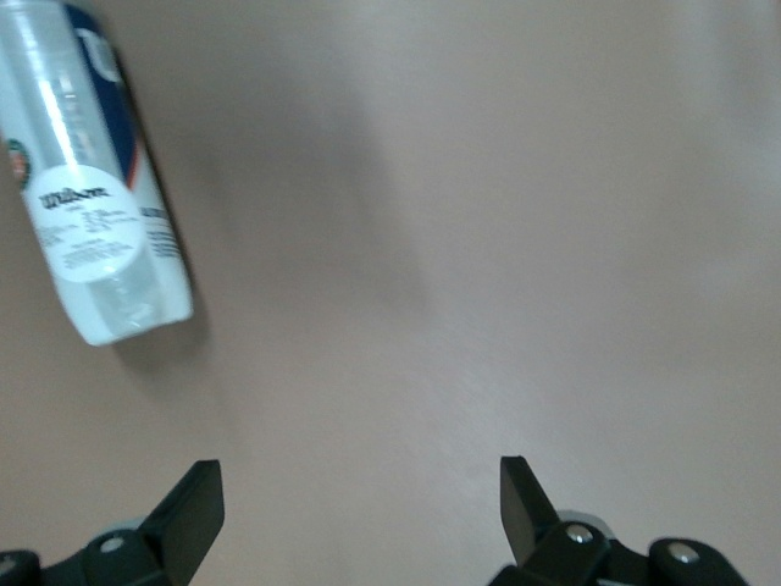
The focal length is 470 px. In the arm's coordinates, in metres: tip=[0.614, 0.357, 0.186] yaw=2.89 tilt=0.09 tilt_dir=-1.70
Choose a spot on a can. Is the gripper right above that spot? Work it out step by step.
Can: at (68, 128)
Where the gripper would land: (379, 368)
Offset right in the image ≈ -0.177 m
Offset up in the image ≈ 0.157 m
Image right, in the arm's axes = (cos(yaw), sin(yaw)) = (cos(2.89), sin(2.89)) = (-0.969, 0.249)
Image up, in the arm's axes = (-sin(yaw), cos(yaw)) = (-0.249, -0.969)
Move = offset right * image right + offset up * image up = -0.177 * (-0.969, 0.249) + 0.157 * (-0.249, -0.969) = (0.132, -0.196) m
Target = tip + move = (0.614, 0.357) + (0.132, -0.196) = (0.746, 0.161) m
Distance to move = sqrt(0.132^2 + (-0.196)^2) = 0.236 m
Lined up (within 0.02 m)? 0.236 >= 0.02, so no
